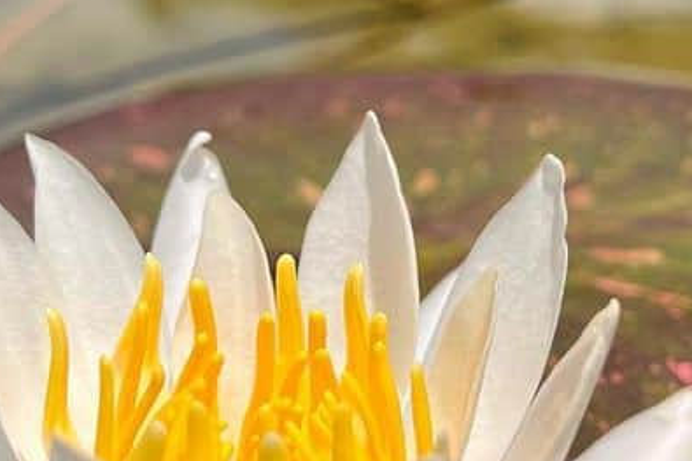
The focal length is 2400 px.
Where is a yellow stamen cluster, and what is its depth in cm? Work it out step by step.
Position in the image: (268, 433)
Opposite edges: (46, 414), (430, 425)
Apparent size = √((430 − 46)² + (425 − 414)²) = 384 px
True size ≈ 3.4 cm
Depth = focal length × true size / apparent size = 2400 × 3.4 / 384 = 21.2 cm
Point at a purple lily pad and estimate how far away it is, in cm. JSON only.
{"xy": [652, 228], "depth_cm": 29.9}
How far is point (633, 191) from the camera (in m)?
0.31
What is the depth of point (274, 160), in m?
0.32
